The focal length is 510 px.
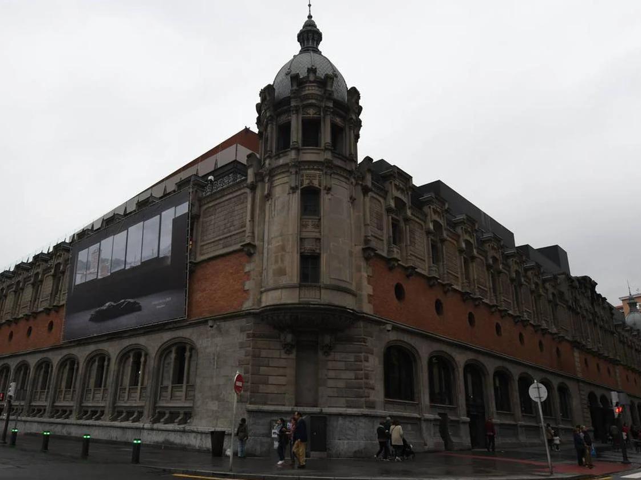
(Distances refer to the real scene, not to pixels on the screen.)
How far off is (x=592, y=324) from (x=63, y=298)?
191 ft

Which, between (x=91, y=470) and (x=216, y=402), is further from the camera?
(x=216, y=402)

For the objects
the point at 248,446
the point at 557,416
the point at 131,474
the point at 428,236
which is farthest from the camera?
the point at 557,416

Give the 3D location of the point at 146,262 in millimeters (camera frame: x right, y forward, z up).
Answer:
(-11755, 34220, -1524)

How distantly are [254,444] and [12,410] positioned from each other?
33538 millimetres

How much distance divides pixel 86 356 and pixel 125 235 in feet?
31.9

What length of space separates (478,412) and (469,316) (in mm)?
6796

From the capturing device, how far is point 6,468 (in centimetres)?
1606

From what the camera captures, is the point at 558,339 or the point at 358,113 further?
the point at 558,339

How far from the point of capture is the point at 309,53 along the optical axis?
33.4m

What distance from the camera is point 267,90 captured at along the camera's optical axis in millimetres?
30542

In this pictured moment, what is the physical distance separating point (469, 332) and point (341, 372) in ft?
49.3

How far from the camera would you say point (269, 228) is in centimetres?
2744

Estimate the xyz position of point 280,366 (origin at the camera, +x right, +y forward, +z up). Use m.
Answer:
(-2.01, 25.20, -6.28)

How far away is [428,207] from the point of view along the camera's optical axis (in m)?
35.7

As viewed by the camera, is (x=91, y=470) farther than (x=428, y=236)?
No

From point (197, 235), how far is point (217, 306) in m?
5.57

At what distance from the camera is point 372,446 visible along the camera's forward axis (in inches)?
959

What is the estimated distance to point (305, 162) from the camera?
27.8 m

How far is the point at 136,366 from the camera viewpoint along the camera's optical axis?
33.8 metres

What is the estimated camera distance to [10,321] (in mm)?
52162

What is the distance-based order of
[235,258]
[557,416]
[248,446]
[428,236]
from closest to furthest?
[248,446], [235,258], [428,236], [557,416]

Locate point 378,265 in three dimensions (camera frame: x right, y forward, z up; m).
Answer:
(3.36, 29.52, -1.49)
